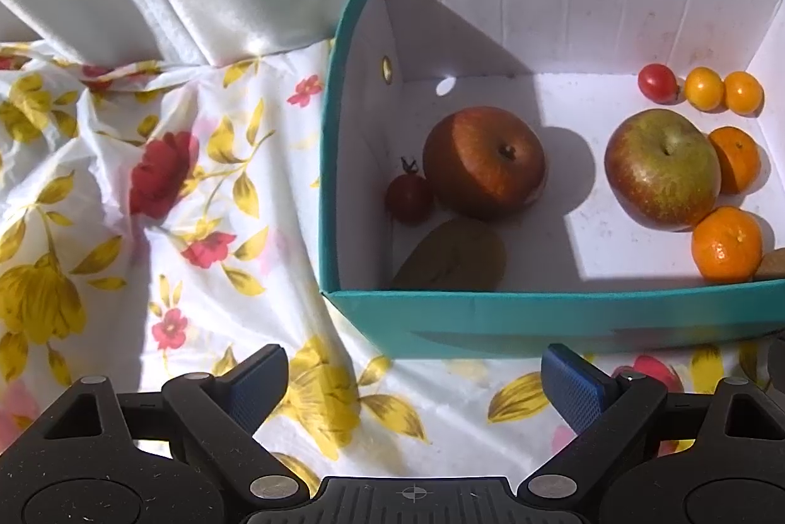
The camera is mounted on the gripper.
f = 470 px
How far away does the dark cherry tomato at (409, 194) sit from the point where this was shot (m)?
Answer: 0.266 m
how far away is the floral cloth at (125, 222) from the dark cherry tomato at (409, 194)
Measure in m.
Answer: 0.208 m
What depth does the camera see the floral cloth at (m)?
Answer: 0.297 m
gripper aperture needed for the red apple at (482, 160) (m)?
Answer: 0.064 m
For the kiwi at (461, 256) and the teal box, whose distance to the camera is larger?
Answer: the teal box
